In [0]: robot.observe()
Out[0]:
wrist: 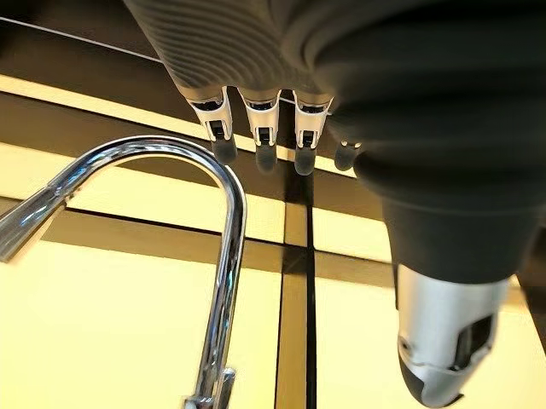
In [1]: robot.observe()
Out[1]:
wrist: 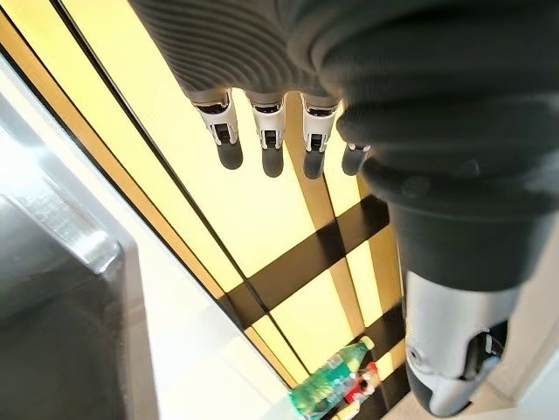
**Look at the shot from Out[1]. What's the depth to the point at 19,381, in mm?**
about 221 mm

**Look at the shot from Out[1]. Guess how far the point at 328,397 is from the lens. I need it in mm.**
about 653 mm

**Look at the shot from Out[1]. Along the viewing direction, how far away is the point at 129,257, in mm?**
about 296 mm

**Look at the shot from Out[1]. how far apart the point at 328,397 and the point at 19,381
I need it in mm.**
about 606 mm

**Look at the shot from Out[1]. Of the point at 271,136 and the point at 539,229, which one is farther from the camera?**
the point at 271,136

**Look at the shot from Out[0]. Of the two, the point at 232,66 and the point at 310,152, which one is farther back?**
the point at 310,152

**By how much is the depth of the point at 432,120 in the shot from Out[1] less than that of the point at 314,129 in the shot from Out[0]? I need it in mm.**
111 mm

